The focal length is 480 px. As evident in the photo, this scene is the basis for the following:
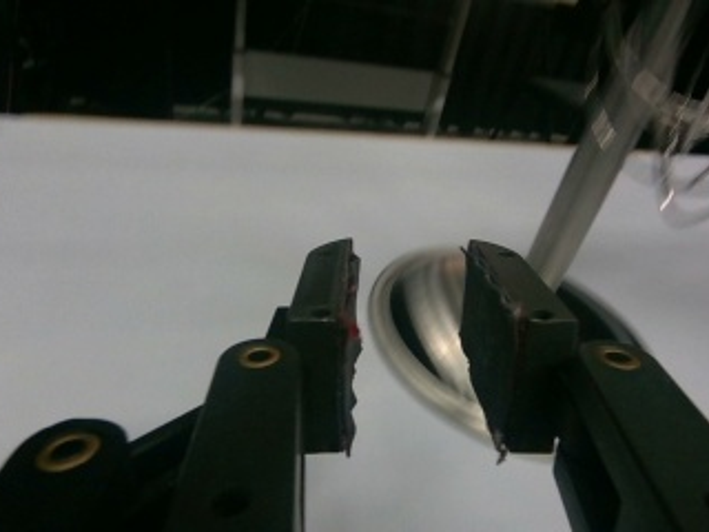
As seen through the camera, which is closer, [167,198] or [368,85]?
[167,198]

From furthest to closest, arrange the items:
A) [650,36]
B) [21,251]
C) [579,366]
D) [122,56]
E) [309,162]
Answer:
[122,56], [309,162], [21,251], [650,36], [579,366]

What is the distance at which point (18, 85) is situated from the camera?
1196 mm

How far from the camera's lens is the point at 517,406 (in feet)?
0.248

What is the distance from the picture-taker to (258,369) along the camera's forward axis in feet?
0.230

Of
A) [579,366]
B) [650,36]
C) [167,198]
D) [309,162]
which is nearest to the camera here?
[579,366]

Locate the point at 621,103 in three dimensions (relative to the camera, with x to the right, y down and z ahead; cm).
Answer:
(9.8, -6.0, 17.3)

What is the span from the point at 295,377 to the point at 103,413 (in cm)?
13.4

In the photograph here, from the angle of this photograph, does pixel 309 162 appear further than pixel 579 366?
Yes

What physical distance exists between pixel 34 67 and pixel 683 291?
166.8 cm

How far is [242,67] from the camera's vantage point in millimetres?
1543

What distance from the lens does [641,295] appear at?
298 mm

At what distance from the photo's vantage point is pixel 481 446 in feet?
0.607

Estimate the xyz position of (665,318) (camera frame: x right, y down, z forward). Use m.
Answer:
(0.187, 0.031, 0.283)

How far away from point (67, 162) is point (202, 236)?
11.2 cm

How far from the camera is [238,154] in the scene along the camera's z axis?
0.358 m

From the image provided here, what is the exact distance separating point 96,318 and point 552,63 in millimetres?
2023

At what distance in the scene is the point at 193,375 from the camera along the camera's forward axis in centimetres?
19.0

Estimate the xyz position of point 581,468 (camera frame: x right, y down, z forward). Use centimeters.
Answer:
(3.1, 2.8, 6.4)

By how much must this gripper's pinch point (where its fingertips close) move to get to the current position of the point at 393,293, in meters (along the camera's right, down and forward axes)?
(0.007, 0.012, 0.136)

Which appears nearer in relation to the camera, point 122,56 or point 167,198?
point 167,198

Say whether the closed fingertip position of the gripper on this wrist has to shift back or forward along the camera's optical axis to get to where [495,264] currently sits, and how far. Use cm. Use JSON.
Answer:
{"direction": "back", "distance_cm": 2.0}

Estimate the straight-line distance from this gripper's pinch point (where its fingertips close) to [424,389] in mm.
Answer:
102

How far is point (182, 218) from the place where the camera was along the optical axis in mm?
277

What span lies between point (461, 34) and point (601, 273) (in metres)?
1.622

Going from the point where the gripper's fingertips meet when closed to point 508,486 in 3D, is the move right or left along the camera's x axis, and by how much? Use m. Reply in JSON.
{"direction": "right", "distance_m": 0.044}

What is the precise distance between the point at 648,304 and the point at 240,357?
295 mm
